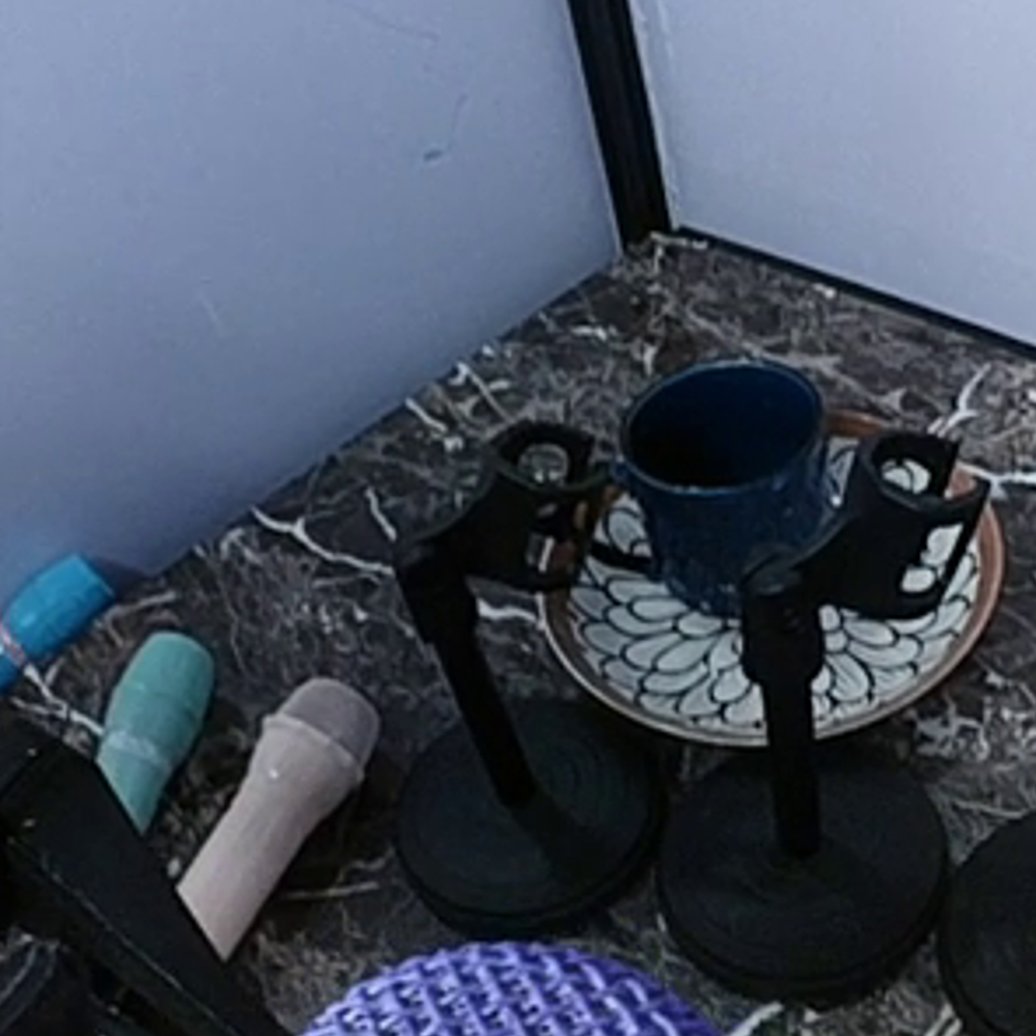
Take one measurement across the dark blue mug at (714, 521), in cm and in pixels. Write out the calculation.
True size ~ 11.1 cm
Opposite edges: (699, 607), (744, 363)
Apparent size = sqrt((744 - 699)**2 + (607 - 363)**2) = 248 px
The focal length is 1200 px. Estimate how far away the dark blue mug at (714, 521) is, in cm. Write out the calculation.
Depth = focal length * true size / apparent size = 1200 * 11.1 / 248 = 53.7 cm
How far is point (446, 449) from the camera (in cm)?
69.1
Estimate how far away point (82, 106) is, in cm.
58.4
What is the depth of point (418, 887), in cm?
45.1
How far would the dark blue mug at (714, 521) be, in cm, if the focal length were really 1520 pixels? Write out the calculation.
Depth = focal length * true size / apparent size = 1520 * 11.1 / 248 = 68.0 cm
